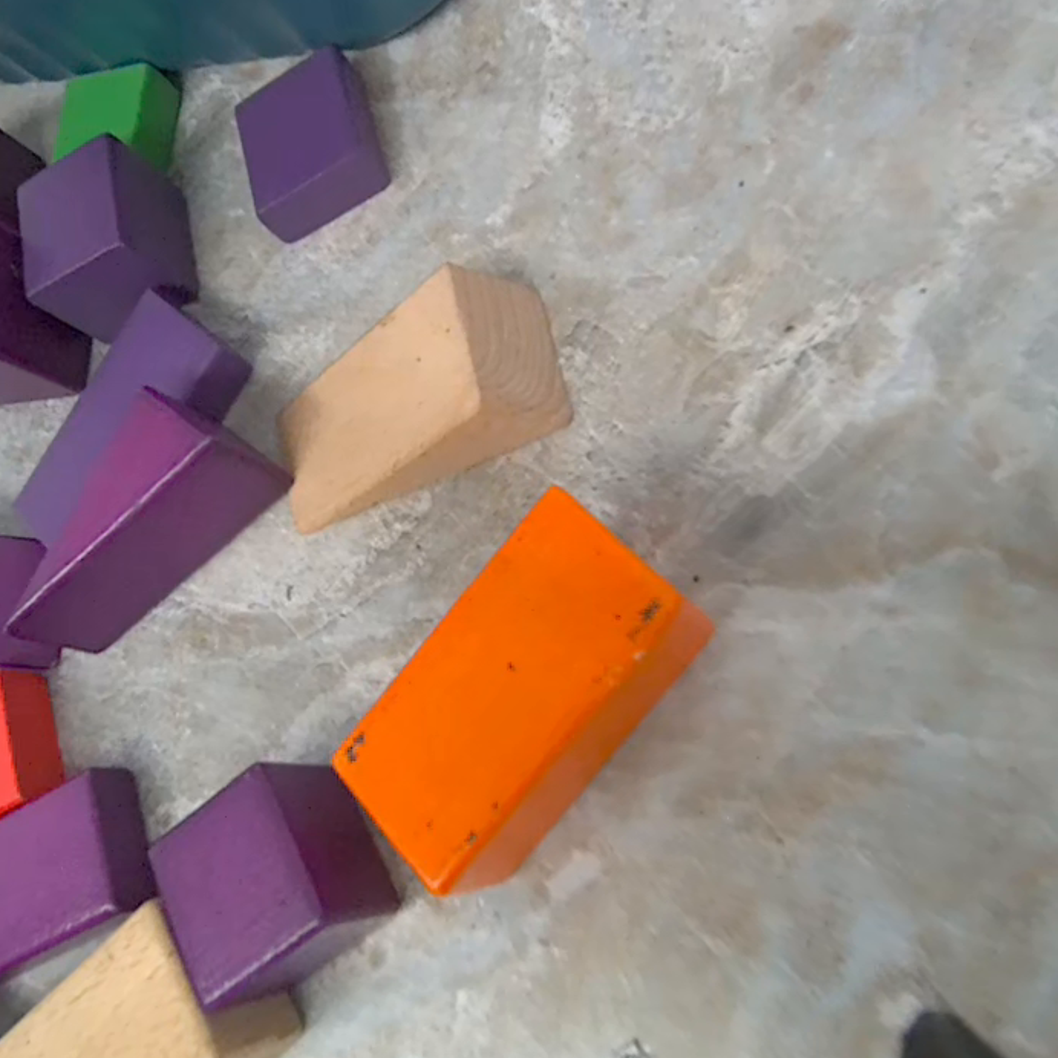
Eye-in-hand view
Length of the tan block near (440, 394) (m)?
approx. 0.067m
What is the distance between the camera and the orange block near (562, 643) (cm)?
approx. 18.5cm
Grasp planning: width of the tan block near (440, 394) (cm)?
approx. 3.5cm
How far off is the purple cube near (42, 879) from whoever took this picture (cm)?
approx. 24.3cm
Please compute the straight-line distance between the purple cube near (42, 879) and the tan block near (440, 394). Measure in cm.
approx. 14.2cm
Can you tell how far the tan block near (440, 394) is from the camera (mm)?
approx. 214mm
